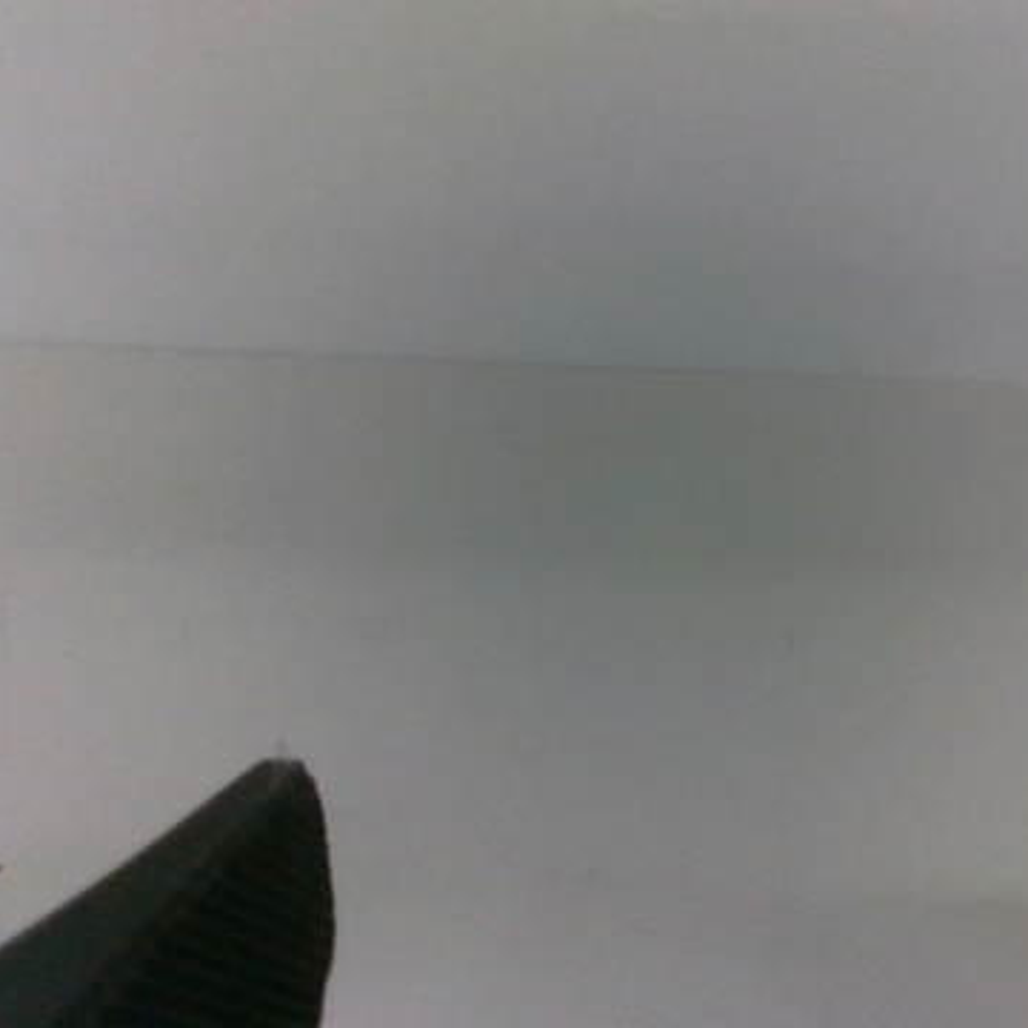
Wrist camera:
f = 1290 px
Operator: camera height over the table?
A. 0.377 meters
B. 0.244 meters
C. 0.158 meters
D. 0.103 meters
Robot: B. 0.244 meters
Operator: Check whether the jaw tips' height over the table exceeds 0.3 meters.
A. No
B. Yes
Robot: A. No
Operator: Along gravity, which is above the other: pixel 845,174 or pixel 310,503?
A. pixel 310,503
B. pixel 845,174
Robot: B. pixel 845,174
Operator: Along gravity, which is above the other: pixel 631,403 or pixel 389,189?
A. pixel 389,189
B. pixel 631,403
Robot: A. pixel 389,189
